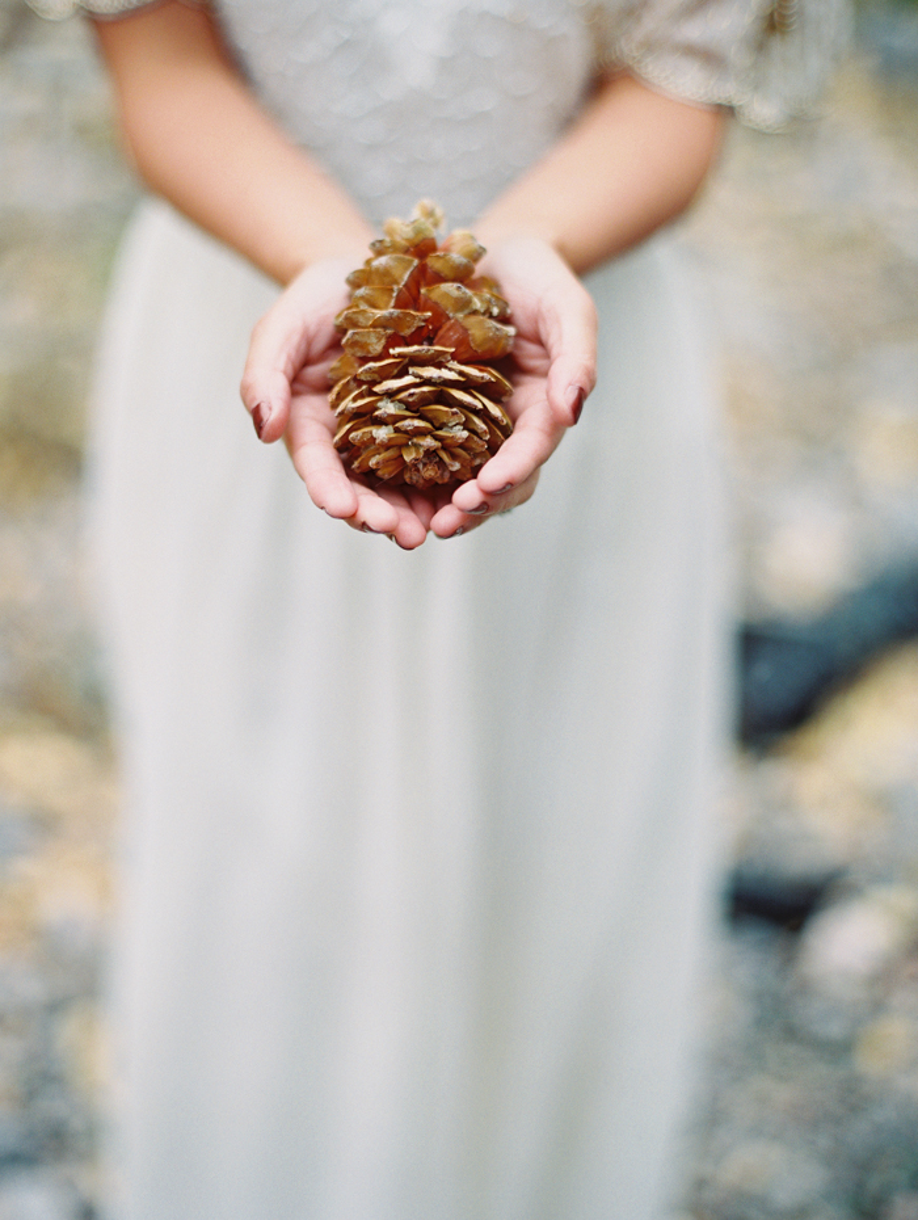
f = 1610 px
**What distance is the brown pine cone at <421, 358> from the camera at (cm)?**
64.9 centimeters.

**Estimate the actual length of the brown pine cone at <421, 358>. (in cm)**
11.5 centimeters.

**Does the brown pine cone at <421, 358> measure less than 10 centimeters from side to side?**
Yes.

